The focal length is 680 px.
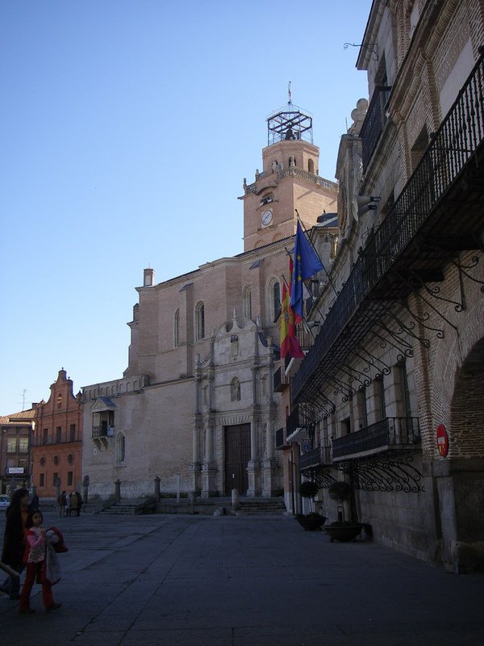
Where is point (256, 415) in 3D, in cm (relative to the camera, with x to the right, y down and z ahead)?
(95, 591, 4353)

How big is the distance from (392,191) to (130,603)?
376 inches

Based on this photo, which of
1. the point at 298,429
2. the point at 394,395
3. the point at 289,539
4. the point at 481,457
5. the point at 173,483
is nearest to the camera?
the point at 481,457

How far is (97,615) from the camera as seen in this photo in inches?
302

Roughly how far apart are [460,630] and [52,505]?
174 feet

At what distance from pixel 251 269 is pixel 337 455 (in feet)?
110

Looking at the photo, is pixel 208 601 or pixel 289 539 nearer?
pixel 208 601

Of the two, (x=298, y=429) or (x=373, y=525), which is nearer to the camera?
(x=373, y=525)

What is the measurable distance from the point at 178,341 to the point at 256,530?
31.5 m

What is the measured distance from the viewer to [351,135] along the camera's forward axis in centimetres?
1919

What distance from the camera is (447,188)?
7.50 metres

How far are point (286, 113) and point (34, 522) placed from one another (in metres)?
58.6

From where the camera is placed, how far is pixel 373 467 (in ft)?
47.7

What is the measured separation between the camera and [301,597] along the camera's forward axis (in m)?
8.52

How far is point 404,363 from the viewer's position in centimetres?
1355

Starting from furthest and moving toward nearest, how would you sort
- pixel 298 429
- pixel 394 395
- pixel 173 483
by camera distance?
pixel 173 483 > pixel 298 429 > pixel 394 395

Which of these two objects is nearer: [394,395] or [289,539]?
[394,395]

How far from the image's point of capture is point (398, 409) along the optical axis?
535 inches

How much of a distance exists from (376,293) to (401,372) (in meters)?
2.80

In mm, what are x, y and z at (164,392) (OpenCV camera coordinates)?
(-5764, 5221, 50938)

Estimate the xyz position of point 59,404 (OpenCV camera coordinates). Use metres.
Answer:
(-17.70, 7.85, 65.94)

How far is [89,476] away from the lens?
2199 inches

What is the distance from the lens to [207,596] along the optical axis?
889 centimetres
